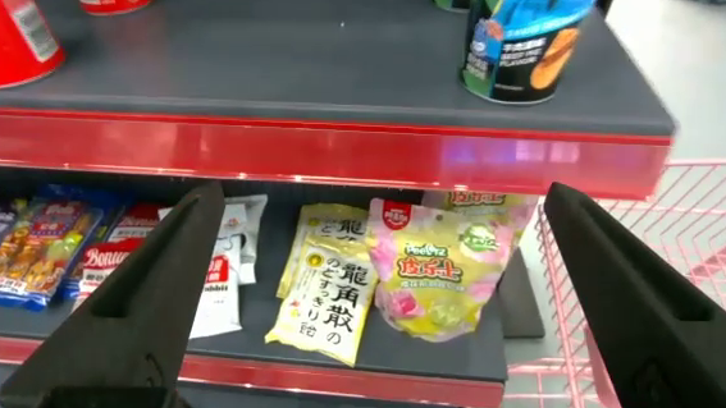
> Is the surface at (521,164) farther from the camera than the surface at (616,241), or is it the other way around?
the surface at (521,164)
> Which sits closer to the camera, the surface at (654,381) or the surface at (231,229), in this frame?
the surface at (654,381)
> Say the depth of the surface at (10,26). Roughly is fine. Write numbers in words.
twenty-seven centimetres
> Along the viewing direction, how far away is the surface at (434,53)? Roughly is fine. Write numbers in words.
thirty-one centimetres
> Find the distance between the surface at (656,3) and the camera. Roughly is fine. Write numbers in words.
two hundred fifty-six centimetres
